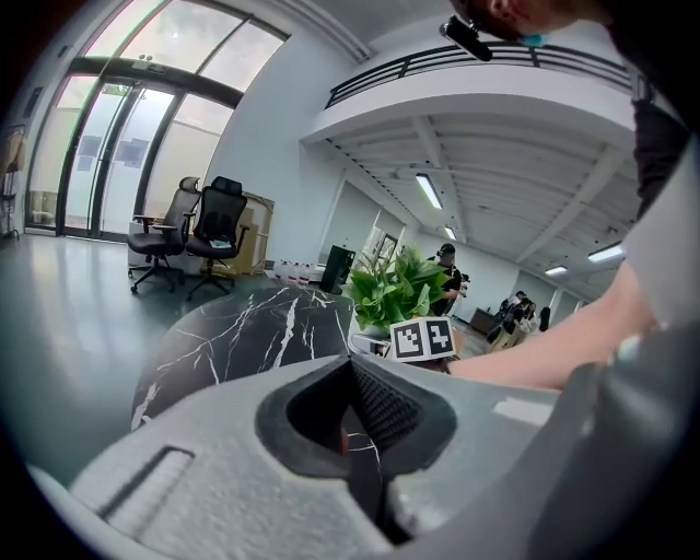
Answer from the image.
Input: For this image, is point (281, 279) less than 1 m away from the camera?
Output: no
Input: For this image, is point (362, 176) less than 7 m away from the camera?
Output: yes
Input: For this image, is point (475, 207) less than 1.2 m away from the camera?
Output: no
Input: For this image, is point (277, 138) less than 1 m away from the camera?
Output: no
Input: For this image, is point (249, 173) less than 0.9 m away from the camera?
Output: no
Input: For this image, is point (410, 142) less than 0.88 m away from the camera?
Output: no
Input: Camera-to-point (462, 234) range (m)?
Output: 4.53 m
